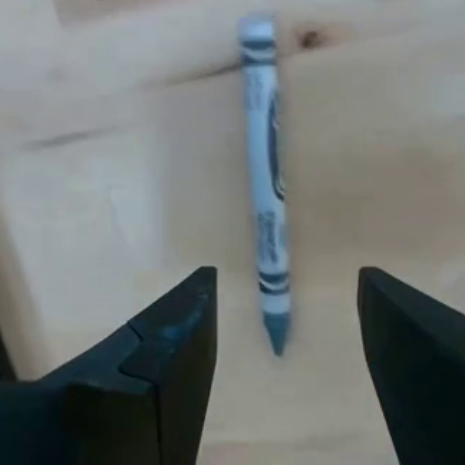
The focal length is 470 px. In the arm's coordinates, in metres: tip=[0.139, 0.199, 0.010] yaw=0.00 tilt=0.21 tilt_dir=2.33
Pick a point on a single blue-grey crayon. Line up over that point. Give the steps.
Single blue-grey crayon: pixel (266, 178)
Going straight down, the gripper lands at: (298, 265)
Offset right in the picture ≈ -0.008 m
Offset up in the picture ≈ 0.025 m
Picture right, in the arm's axes = (cos(yaw), sin(yaw)) = (cos(0.00), sin(0.00)) = (1.000, 0.000)
Picture up, in the arm's axes = (-sin(yaw), cos(yaw)) = (0.000, 1.000)
Move = offset right * picture right + offset up * picture up = -0.008 * (1.000, 0.000) + 0.025 * (0.000, 1.000) = (-0.008, 0.025) m
New position = tip + move = (0.139, 0.199) + (-0.008, 0.025) = (0.131, 0.224) m
Distance to move = sqrt((-0.008)^2 + 0.025^2) = 0.026 m
Lined up already (within 0.02 m)? 0.026 >= 0.02, so no
